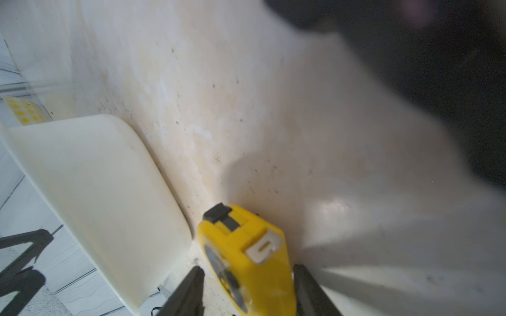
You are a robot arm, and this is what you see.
Q: Could you tell me the side and height adjustment to line the gripper up with the boxy yellow plastic tape measure at (246, 259)?
A: Approximately 2 millimeters to the left and 29 millimeters up.
Q: At what distance from the camera does the boxy yellow plastic tape measure at (246, 259) appear?
A: Around 67 millimeters.
